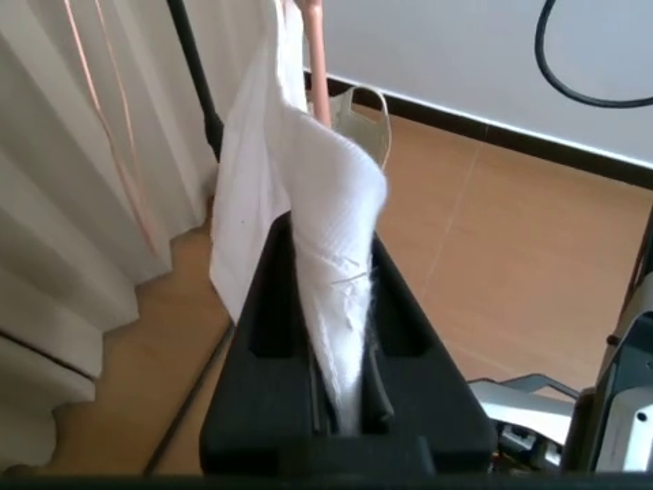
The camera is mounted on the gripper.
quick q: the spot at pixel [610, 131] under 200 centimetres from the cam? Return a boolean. true
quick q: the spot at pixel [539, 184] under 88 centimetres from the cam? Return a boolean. false
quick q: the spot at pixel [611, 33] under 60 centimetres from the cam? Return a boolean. false
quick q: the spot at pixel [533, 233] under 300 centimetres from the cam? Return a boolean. true
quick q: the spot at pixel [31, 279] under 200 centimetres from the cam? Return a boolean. true
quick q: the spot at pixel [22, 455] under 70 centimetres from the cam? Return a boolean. false
